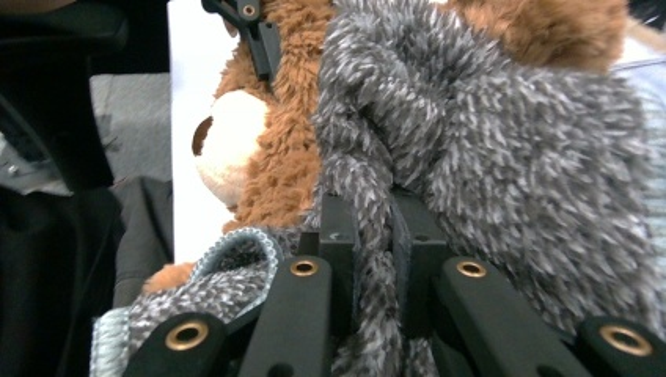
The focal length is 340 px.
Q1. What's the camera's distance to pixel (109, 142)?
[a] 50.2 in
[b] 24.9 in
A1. a

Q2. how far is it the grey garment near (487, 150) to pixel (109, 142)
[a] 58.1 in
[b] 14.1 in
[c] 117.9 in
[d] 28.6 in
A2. a

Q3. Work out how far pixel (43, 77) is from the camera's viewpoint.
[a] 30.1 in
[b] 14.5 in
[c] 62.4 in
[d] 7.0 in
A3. b

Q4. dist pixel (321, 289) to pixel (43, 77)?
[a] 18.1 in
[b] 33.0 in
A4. a

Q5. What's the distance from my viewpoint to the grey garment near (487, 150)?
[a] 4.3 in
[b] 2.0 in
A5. a

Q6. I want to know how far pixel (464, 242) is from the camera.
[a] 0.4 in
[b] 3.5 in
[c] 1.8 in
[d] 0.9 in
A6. b

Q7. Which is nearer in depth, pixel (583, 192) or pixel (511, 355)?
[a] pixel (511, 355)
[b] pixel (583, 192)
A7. a

